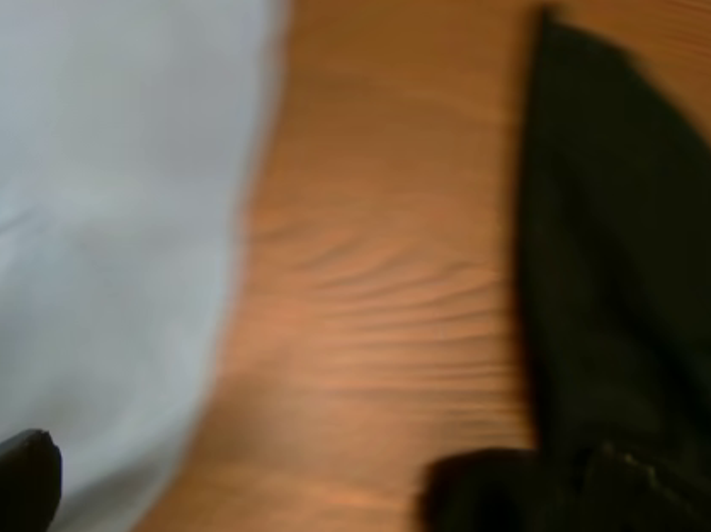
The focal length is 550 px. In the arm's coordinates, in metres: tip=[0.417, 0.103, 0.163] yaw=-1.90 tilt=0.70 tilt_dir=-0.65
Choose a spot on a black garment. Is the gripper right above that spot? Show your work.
Black garment: pixel (667, 288)
Going straight down, the gripper lands at: (228, 408)
Gap right in the picture: about 0.258 m
Gap up in the picture: about 0.070 m
Picture right, in the arm's axes = (cos(yaw), sin(yaw)) = (cos(-1.90), sin(-1.90)) = (-0.323, -0.946)
Picture up, in the arm's axes = (-sin(yaw), cos(yaw)) = (0.946, -0.323)
Move = gap right * picture right + gap up * picture up = 0.258 * (-0.323, -0.946) + 0.070 * (0.946, -0.323) = (-0.017, -0.267) m
Target = tip + move = (0.417, 0.103) + (-0.017, -0.267) = (0.400, -0.164) m
Distance to move = sqrt((-0.017)^2 + (-0.267)^2) = 0.268 m
Lined up (within 0.02 m)? 0.268 >= 0.02, so no
